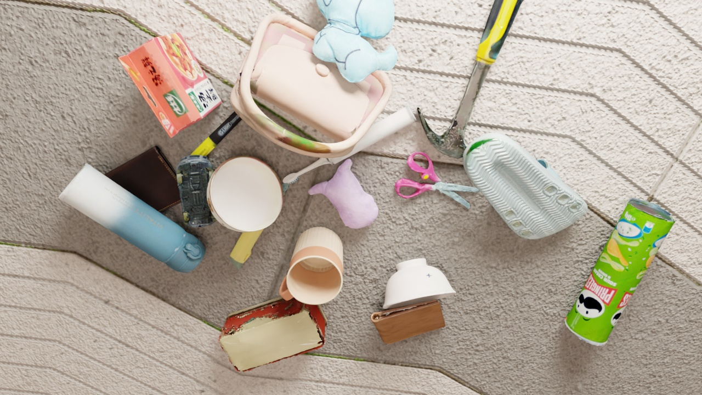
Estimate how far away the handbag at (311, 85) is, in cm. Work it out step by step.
Endpoints: (245, 55), (368, 130)
Physical size ≈ 17.6 cm
Size in the image = √((368 - 245)² + (130 - 55)²) = 144 px
Focal length ≈ 500 px
Distance = focal length · physical size / size in the image = 500 · 17.6 / 144 = 61.1 cm
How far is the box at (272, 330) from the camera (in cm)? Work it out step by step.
Endpoints: (221, 346), (323, 314)
Physical size ≈ 18.2 cm
Size in the image = √((323 - 221)² + (346 - 314)²) = 107 px
Distance = focal length · physical size / size in the image = 500 · 18.2 / 107 = 85.0 cm
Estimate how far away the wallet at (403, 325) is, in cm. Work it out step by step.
Endpoints: (376, 329), (442, 315)
Physical size ≈ 11.4 cm
Size in the image = √((442 - 376)² + (329 - 315)²) = 67 px
Distance = focal length · physical size / size in the image = 500 · 11.4 / 67 = 85.1 cm
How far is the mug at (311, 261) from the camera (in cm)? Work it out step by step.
Endpoints: (312, 227), (312, 304)
Physical size ≈ 12.1 cm
Size in the image = 304 - 227 = 77 px
Distance = focal length · physical size / size in the image = 500 · 12.1 / 77 = 78.6 cm
